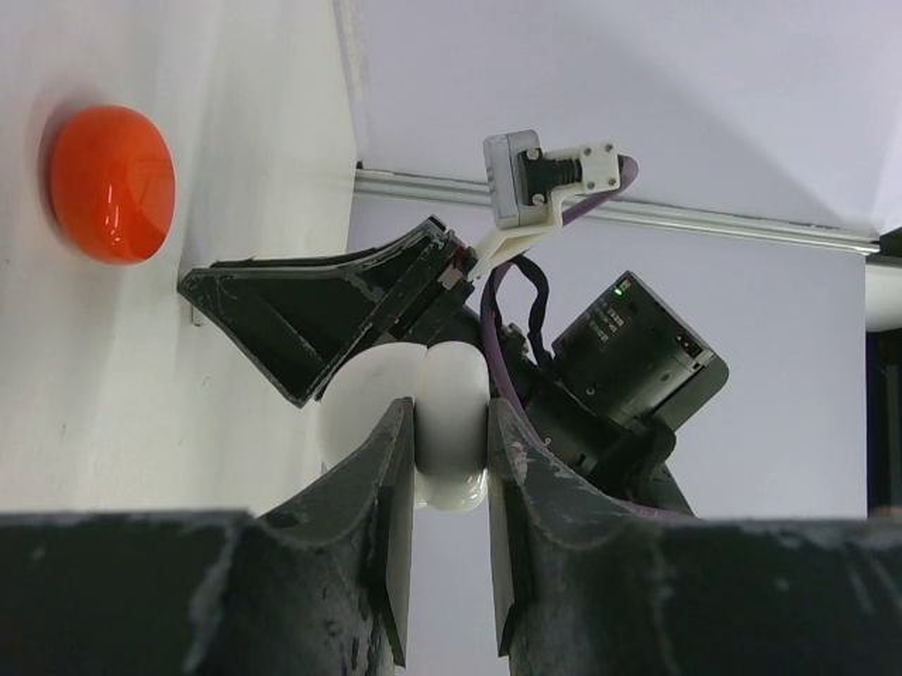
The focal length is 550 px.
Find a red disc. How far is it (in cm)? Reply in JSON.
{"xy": [112, 185], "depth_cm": 15.8}
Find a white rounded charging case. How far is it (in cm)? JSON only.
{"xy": [369, 409], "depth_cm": 15.5}
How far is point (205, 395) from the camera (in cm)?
29.7
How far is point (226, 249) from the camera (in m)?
0.309
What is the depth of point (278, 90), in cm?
38.0
